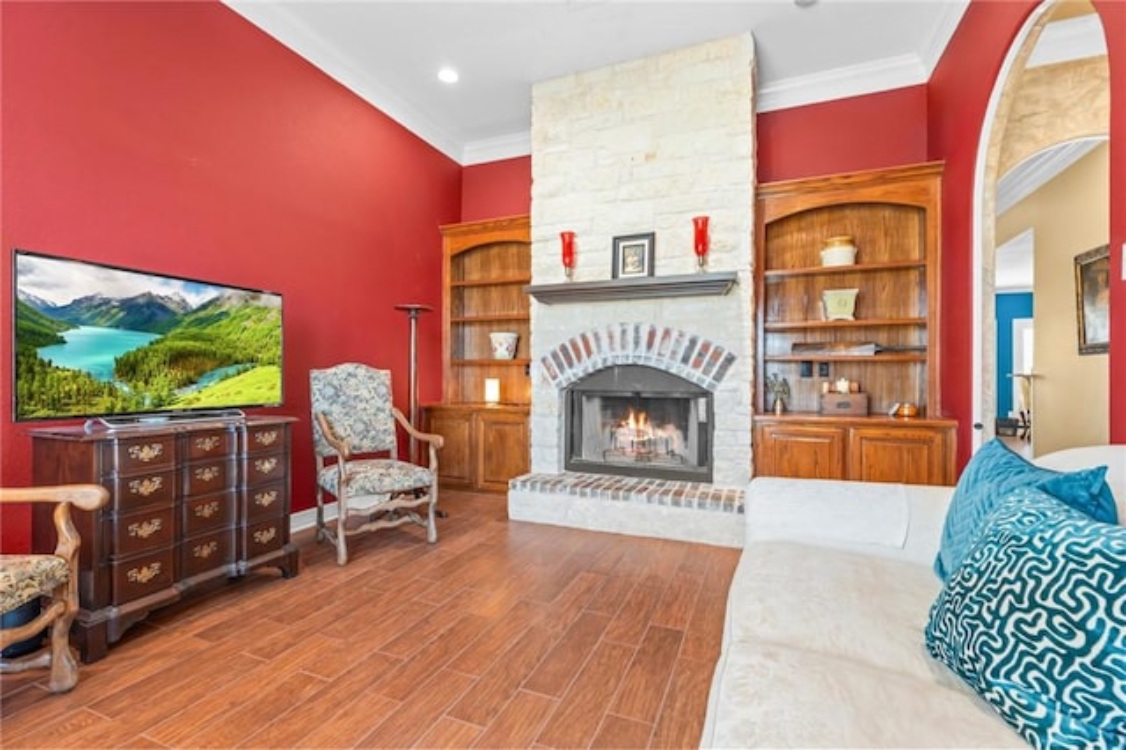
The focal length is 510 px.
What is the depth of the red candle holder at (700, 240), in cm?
331.6
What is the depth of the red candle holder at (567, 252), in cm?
369.3
